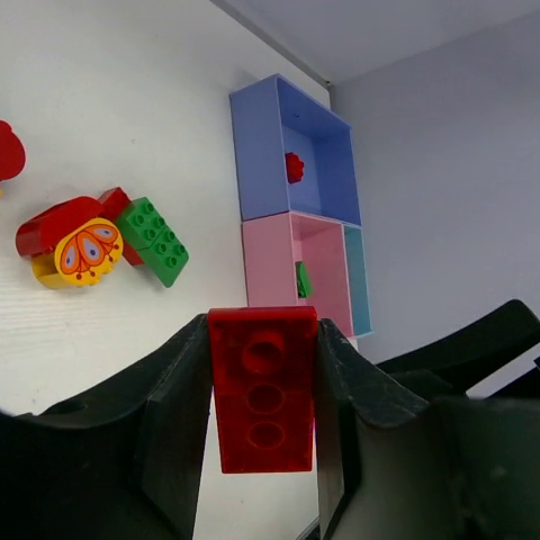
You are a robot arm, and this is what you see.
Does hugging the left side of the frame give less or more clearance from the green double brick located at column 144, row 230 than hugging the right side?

Less.

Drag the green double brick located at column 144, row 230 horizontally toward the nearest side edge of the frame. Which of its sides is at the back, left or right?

Right.

